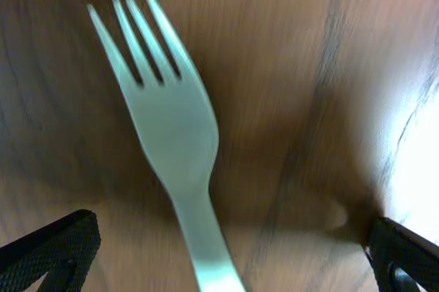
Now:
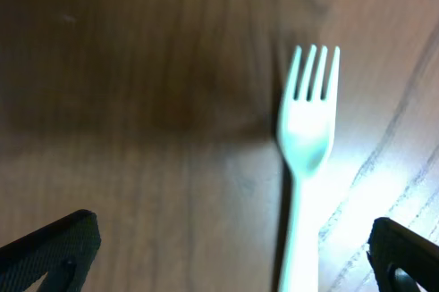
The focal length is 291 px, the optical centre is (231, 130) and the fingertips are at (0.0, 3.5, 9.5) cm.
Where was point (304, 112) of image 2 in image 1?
[158, 100]
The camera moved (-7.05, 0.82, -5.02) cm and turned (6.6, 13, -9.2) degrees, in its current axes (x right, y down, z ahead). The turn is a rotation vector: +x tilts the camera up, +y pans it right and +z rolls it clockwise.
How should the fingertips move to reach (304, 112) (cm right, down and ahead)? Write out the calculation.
In image 1: (158, 100)
Lens distortion: small
With the camera's turn undone = (158, 100) rotated by (-6.6, -13, 9.2) degrees = (87, 115)
Parallax in x = 87 − 304 = -217 px
Pixels from centre = 87 − 231 = -144 px
Depth = (focal length × move right − pixels from centre × move ahead) ÷ parallax = (291 × (-7.05) − (-144) × (-5.02)) ÷ (-217) = (-2051.55 − 722.88) ÷ (-217) = -2774.43 ÷ (-217) = 12.8 cm
Right of the camera = (x − centre x) × depth ÷ focal length = (304 − 231) × 12.8 ÷ 291 = 3.2 cm
Down from the camera = (y − centre y) × depth ÷ focal length = (112 − 130) × 12.8 ÷ 291 = -0.8 cm
From the fingertips = (right, down, depth) − fingertips = (3.2, -0.8, 12.8) − (0.0, 3.5, 9.5) = (3.2, -4.3, 3.3) cm
If I closed now, would that point be between the fingertips? no
